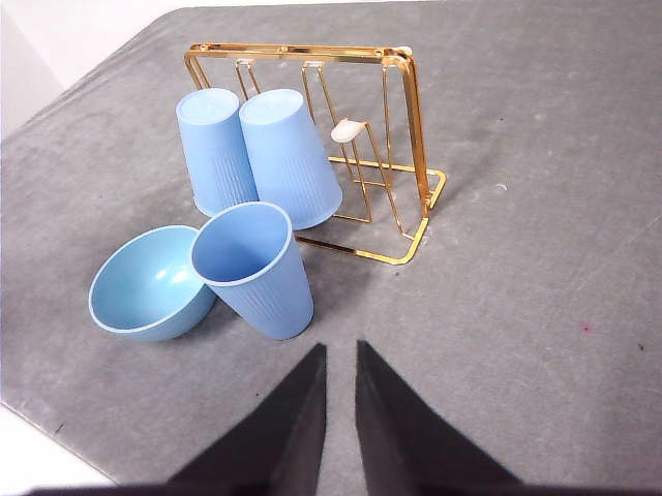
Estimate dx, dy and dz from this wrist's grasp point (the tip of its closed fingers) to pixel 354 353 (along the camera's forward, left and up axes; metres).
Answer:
(0.266, -0.012, -0.060)

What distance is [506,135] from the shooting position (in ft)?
1.67

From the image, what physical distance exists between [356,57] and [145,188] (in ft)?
1.27

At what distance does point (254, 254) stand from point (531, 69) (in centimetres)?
41.5

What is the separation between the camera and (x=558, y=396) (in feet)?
1.08

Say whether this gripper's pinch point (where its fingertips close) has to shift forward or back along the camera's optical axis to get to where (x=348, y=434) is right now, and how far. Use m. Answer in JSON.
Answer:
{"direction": "forward", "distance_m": 0.226}

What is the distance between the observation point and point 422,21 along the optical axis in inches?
27.97

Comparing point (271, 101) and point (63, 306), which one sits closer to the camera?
point (271, 101)

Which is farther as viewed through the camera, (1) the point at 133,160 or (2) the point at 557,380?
(1) the point at 133,160

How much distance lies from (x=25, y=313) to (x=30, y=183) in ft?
0.88

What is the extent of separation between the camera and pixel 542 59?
0.58 m

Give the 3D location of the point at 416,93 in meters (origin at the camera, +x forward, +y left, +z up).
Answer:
(0.354, -0.058, 0.116)

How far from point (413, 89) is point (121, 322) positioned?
328 mm

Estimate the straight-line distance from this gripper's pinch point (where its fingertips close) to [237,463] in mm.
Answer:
55

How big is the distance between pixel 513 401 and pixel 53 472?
374 mm

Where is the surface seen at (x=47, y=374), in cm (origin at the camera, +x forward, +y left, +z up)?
(45.8, 28.5, -12.5)

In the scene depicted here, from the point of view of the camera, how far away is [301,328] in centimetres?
40.7

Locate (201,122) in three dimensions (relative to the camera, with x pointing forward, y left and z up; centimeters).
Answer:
(40.4, 11.9, 10.8)

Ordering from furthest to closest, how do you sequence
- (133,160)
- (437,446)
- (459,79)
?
(133,160)
(459,79)
(437,446)

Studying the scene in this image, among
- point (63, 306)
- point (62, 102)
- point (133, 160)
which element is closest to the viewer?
point (63, 306)

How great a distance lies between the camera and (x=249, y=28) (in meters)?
0.85

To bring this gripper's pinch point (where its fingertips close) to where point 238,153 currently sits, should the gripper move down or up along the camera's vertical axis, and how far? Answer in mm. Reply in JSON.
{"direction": "up", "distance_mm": 115}

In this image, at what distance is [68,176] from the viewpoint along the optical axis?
2.245 ft

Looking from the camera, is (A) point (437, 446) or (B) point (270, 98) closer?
(A) point (437, 446)

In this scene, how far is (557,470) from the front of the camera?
0.986 feet

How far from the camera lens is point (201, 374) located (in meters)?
0.41

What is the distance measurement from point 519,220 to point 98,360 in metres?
0.42
